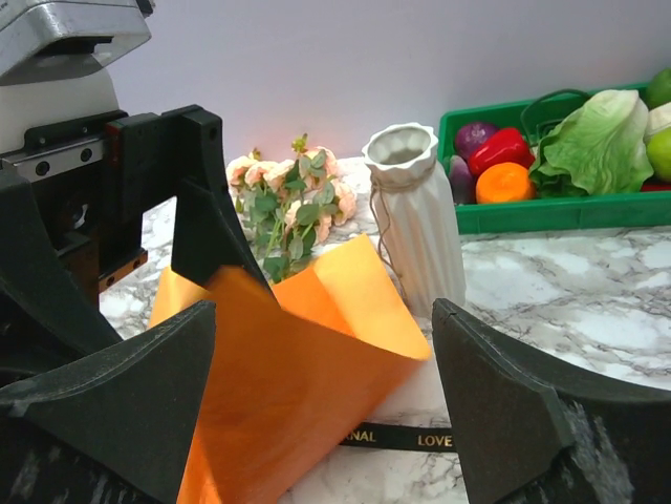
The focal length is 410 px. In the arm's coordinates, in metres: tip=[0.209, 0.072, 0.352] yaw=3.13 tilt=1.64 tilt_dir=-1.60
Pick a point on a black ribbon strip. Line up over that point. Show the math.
Black ribbon strip: pixel (434, 440)
Going straight down, the gripper lands: below the picture
Error right in the picture ≈ 0.005 m
Error up in the picture ≈ 0.070 m
Picture right, in the arm's axes = (cos(yaw), sin(yaw)) = (cos(3.13), sin(3.13)) = (-1.000, 0.012)
Picture up, in the arm's axes = (-sin(yaw), cos(yaw)) = (-0.012, -1.000)
Move = error right · picture right + error up · picture up = 0.005 · (-1.000, 0.012) + 0.070 · (-0.012, -1.000) = (-0.006, -0.070) m
New position = tip + move = (0.209, 0.072) + (-0.006, -0.070) = (0.203, 0.002) m
Length of the move = √((-0.006)² + (-0.070)²) = 0.070 m
Lined up before the move (within 0.02 m)? 0.070 ≥ 0.02, so no
